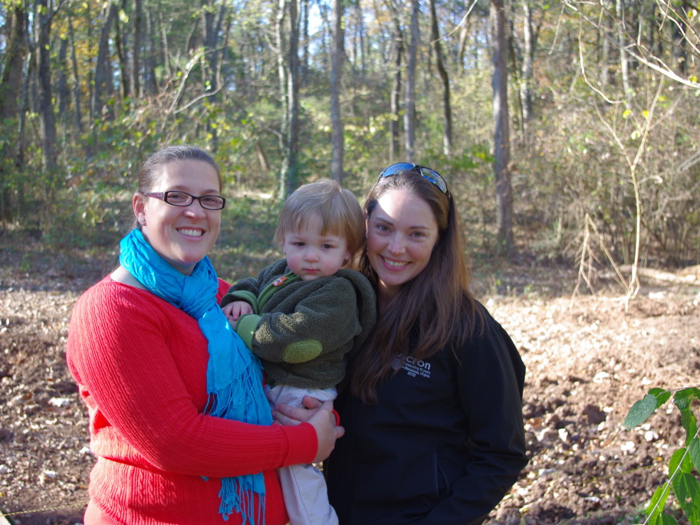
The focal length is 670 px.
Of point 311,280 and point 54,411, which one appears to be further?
point 54,411

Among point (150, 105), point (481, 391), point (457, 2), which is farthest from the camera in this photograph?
point (457, 2)

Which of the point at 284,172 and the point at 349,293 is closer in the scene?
the point at 349,293

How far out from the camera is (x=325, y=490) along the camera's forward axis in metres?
2.18

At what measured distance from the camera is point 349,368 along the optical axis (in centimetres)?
236

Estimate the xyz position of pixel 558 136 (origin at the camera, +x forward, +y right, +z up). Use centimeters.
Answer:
(1228, 378, 229)

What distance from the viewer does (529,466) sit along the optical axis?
4.86 m

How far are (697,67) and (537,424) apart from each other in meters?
6.47

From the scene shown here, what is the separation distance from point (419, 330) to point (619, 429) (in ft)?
11.5

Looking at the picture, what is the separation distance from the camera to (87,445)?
491cm

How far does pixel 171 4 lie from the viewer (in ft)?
97.1

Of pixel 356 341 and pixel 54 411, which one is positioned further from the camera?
pixel 54 411

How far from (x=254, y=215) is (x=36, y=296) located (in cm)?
967

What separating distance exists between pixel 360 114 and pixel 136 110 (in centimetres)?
1528

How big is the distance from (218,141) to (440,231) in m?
12.3

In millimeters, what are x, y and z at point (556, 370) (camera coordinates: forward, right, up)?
(6669, 2029, -1064)

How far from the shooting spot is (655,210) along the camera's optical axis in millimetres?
11838

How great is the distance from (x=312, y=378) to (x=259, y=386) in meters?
0.20

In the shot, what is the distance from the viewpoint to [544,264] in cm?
1388

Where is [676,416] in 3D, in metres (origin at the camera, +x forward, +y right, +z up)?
(5.08, 2.44, -1.15)

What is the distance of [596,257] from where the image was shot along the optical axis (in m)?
11.0

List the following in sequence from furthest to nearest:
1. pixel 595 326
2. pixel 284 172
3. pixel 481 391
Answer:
pixel 284 172 → pixel 595 326 → pixel 481 391

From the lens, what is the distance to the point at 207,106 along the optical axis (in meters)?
12.3
